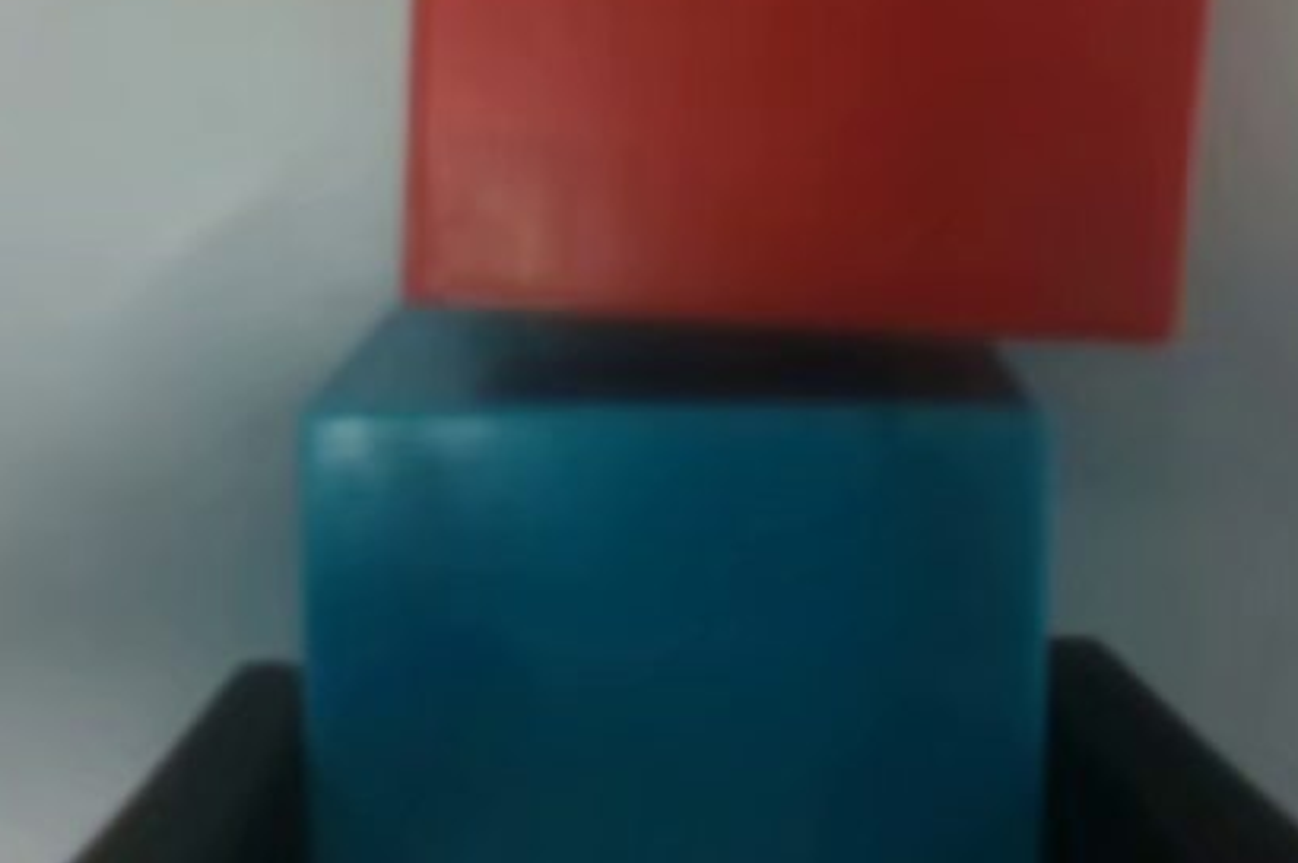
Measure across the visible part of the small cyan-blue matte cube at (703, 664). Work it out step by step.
True size ≈ 4.1 cm
Edges: (306, 664), (1045, 664)
Size in pixels = 1045 − 306 = 739 px
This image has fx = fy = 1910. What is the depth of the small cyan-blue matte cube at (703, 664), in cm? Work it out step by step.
Depth = focal length × true size ÷ size in pixels = 1910 × 4.1 ÷ 739 = 10.6 cm
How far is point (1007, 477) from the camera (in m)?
0.10
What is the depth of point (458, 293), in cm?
10.3
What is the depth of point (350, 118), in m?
0.14
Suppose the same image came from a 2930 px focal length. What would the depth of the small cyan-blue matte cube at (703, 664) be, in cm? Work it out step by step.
Depth = focal length × true size ÷ size in pixels = 2930 × 4.1 ÷ 739 = 16.3 cm
